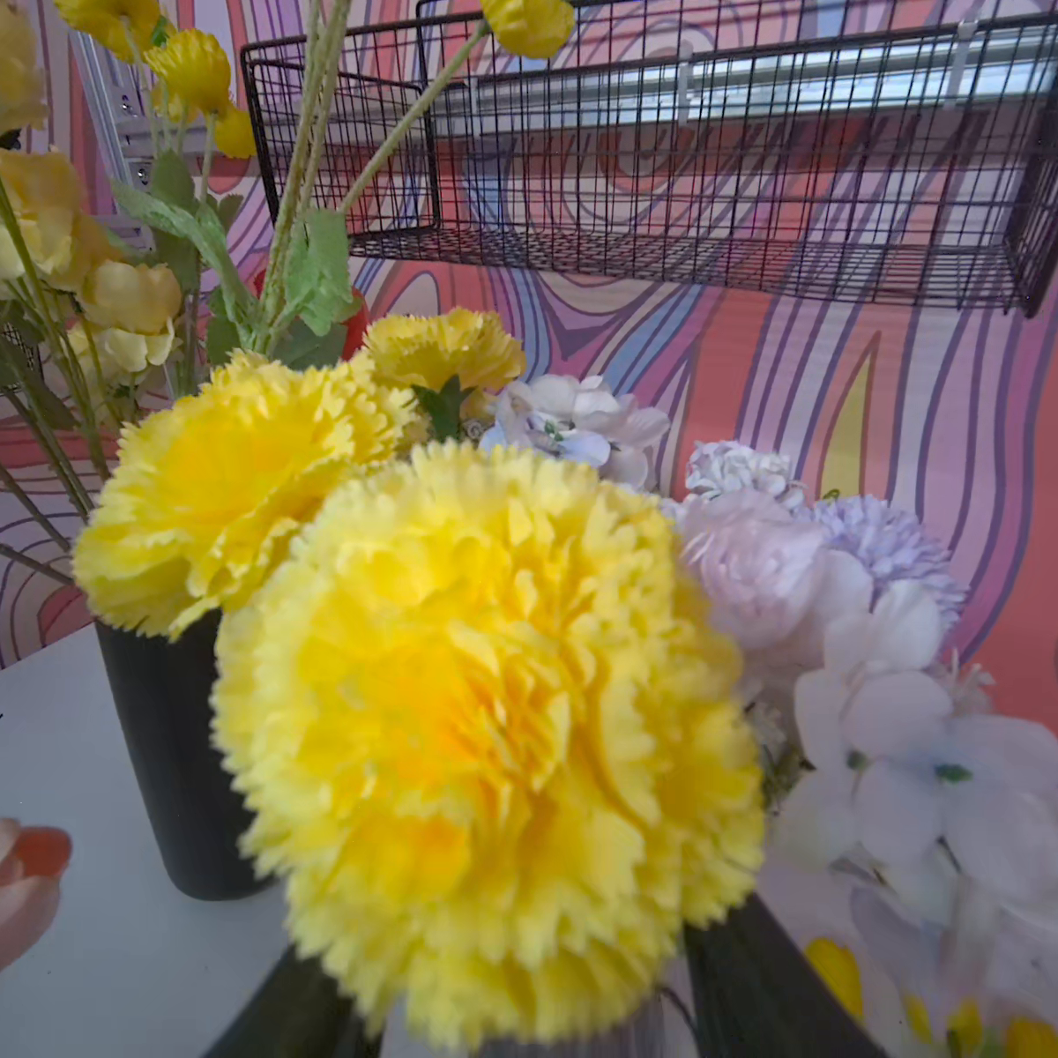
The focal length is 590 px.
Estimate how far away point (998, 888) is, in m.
0.11
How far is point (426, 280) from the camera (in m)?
0.55
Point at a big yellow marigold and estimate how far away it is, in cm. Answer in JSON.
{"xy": [459, 343], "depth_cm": 23.5}
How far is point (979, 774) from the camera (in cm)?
12.0
